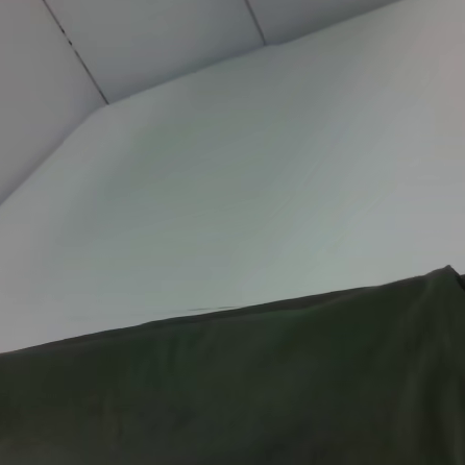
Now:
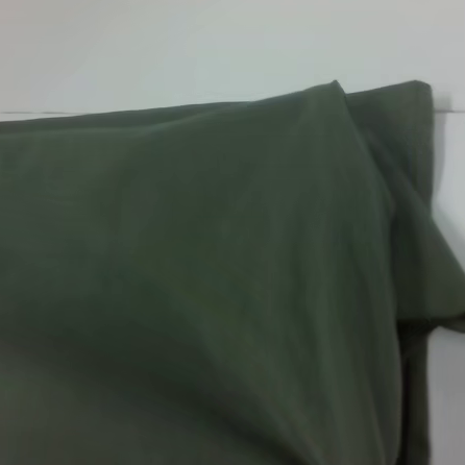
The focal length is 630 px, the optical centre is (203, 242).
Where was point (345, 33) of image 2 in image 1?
[460, 225]
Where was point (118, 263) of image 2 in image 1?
[278, 421]
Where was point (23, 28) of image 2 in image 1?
[201, 243]
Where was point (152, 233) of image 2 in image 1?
[305, 395]
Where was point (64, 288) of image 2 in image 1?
[236, 443]
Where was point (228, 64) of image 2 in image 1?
[363, 257]
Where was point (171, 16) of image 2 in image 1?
[315, 224]
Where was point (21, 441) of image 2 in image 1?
out of view
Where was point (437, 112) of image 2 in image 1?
out of view
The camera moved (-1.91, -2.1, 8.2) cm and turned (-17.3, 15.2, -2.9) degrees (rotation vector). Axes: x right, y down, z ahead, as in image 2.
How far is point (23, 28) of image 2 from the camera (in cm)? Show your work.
In image 1: (201, 243)
Lens distortion: small
Without the rotation = (201, 243) rotated by (17.3, -15.2, 2.9) degrees = (29, 37)
Disparity in y = 37 − 28 = 9 px, too small to triangulate
Depth ≈ 46.8 cm
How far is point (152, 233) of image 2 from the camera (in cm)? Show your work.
In image 1: (305, 395)
Lens distortion: small
Without the rotation = (305, 395) rotated by (17.3, -15.2, 2.9) degrees = (132, 201)
Disparity in y = 201 − 233 = -32 px
Pixels from centre = 201 − 242 = -41 px
Depth = (focal length × move down − pixels from centre × move ahead) / disparity = (630 × (-2.1) − (-41) × 8.2) / (-32) = (-1323 − (-336.2)) / (-32) = -986.8 / (-32) = 30.8 cm
